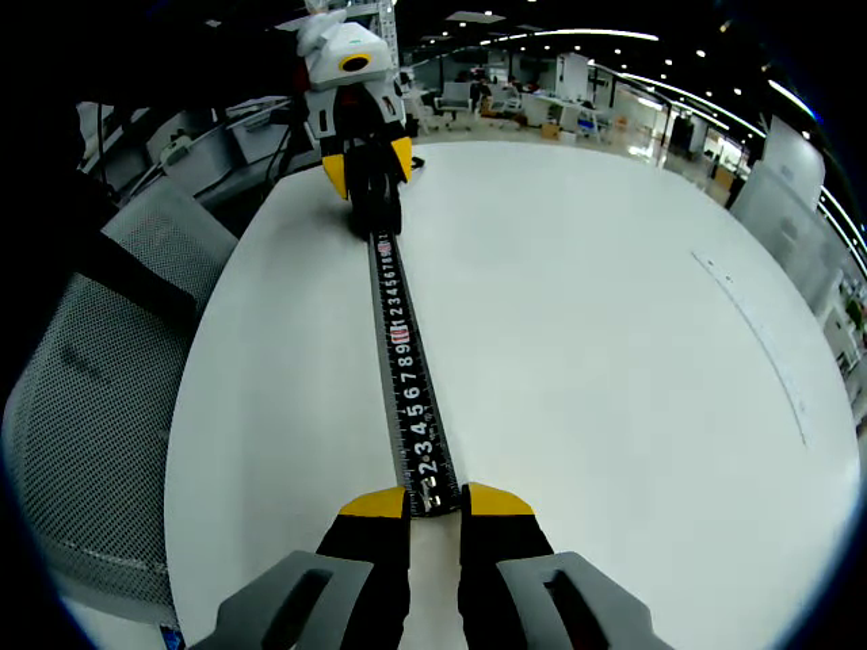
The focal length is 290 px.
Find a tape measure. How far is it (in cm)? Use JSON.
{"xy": [426, 467], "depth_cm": 12.1}
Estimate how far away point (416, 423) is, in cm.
13.7
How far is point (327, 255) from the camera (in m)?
0.24
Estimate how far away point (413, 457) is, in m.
0.12
